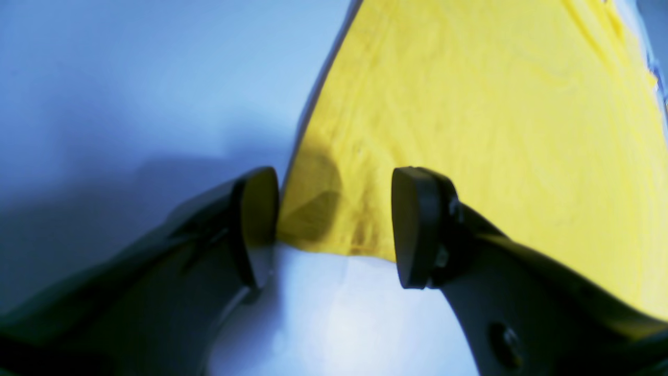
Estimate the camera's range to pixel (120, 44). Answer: about 4.1 in
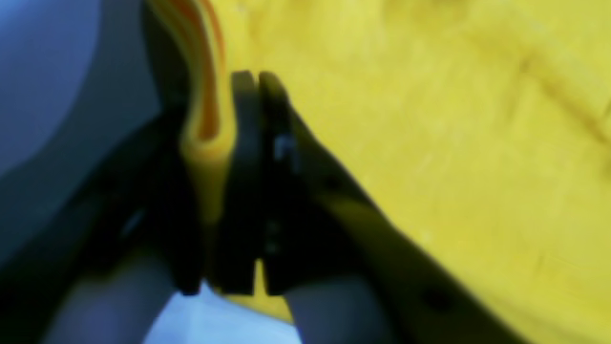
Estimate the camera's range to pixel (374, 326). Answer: about 2.6 in
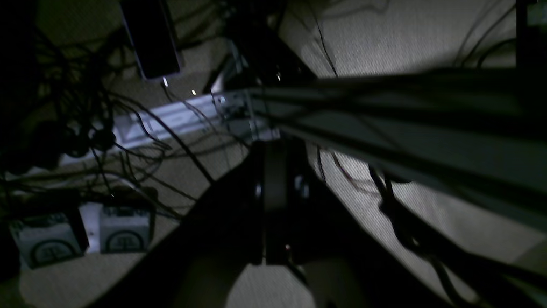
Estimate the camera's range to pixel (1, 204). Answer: about 21.1 in
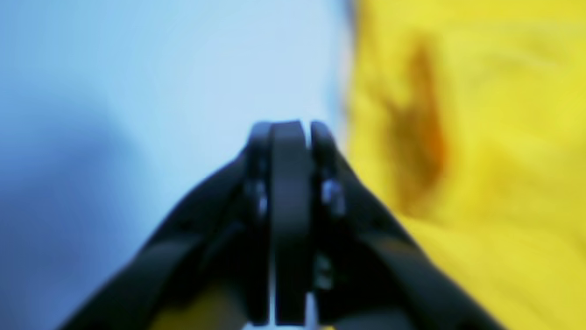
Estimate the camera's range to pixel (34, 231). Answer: about 9.7 in
